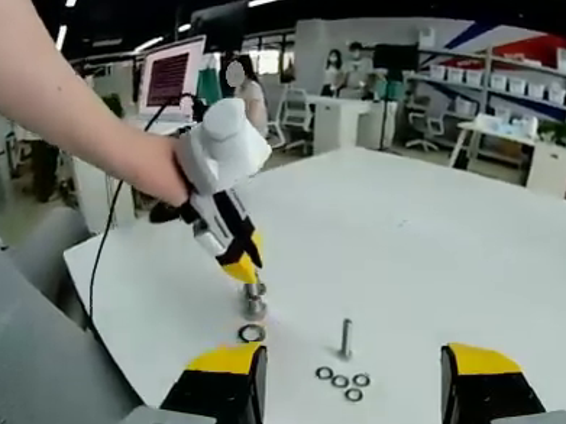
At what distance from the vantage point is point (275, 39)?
615.9cm

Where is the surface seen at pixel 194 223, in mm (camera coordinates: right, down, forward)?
(-91, 12, 303)

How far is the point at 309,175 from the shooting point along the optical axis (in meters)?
0.948

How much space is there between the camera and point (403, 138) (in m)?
4.576

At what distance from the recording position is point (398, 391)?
272 mm

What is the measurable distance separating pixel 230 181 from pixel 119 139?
0.385 feet

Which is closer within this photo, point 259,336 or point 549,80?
point 259,336

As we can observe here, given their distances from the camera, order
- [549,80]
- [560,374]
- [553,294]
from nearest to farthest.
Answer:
1. [560,374]
2. [553,294]
3. [549,80]

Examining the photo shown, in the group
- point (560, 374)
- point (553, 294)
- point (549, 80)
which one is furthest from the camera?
point (549, 80)

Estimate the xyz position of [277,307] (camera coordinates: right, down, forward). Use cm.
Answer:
(-1.1, 13.3, 41.4)

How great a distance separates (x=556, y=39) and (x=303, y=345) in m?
5.923

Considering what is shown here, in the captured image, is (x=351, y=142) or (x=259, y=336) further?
(x=351, y=142)

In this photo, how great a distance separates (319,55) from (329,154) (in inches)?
215.27

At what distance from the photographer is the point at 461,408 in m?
0.057

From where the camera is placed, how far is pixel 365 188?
0.843m

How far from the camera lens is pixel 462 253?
1.668ft

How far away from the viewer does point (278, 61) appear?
616.9 centimetres

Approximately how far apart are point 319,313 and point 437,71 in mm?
5567

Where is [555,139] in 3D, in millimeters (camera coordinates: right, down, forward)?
(2837, -801, 2215)

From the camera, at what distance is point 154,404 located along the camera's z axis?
26.4 cm

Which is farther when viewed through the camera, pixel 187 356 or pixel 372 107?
pixel 372 107

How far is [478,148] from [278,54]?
15.103 ft

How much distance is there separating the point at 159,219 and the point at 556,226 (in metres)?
1.026
